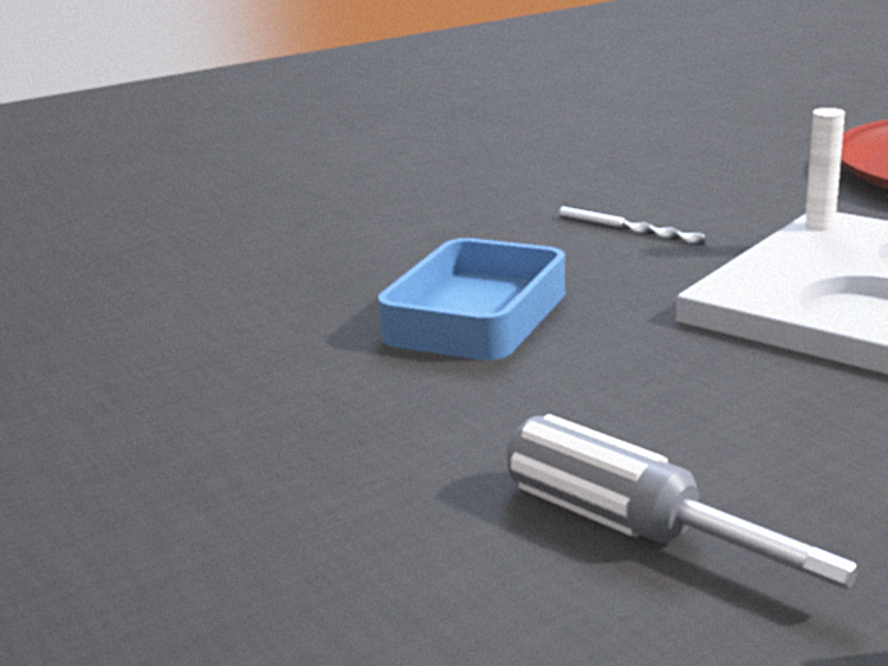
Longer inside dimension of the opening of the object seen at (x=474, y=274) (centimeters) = 6.4
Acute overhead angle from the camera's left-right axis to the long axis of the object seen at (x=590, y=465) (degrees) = 43
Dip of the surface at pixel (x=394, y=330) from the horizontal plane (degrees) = 90
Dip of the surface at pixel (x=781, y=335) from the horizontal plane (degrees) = 90
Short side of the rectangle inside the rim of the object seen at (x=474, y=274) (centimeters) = 4.3
